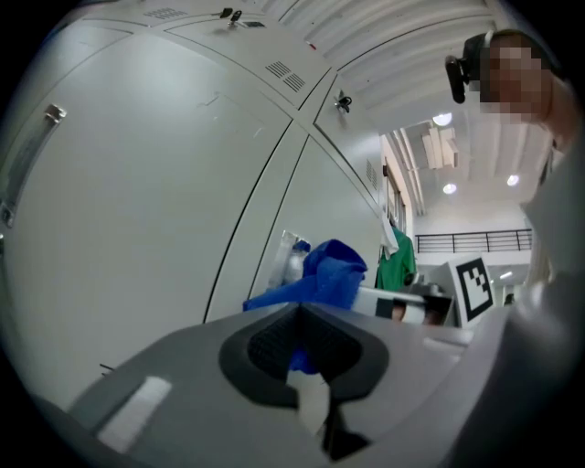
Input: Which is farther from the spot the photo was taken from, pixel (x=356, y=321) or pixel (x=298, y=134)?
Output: pixel (x=298, y=134)
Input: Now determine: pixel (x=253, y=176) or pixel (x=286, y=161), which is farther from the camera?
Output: pixel (x=286, y=161)
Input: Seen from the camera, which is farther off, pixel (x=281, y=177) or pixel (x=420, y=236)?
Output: pixel (x=420, y=236)
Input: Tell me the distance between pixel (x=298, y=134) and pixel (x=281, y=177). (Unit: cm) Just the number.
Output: 7.7
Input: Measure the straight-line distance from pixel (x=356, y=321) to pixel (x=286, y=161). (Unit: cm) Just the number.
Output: 16.0
